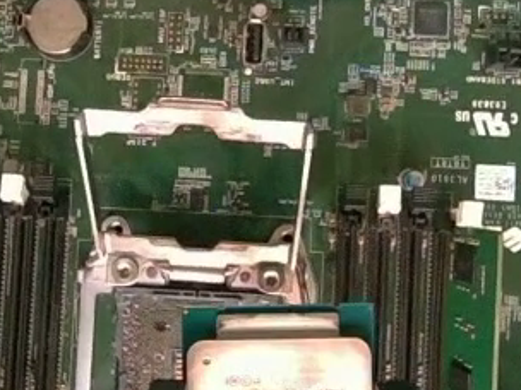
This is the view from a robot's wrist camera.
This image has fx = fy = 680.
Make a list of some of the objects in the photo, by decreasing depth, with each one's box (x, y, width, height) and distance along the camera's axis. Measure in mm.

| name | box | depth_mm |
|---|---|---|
| black RAM slot | [334, 186, 36, 117] | 216 |
| black RAM slot | [370, 216, 40, 165] | 215 |

